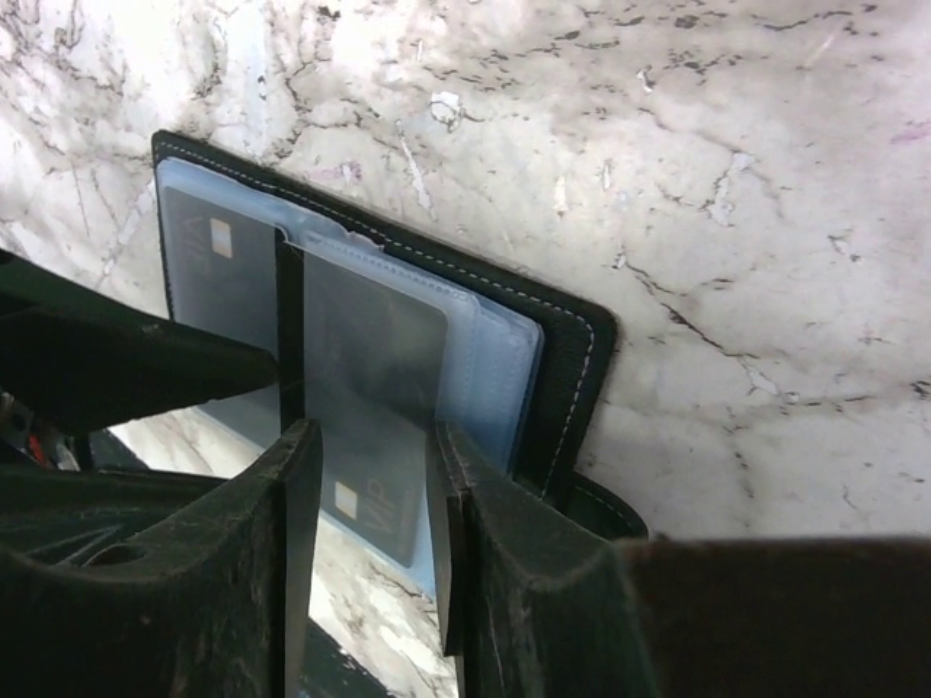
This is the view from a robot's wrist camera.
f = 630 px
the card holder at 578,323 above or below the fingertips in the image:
above
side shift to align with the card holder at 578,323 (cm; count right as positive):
4.1
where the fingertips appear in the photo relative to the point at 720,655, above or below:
above
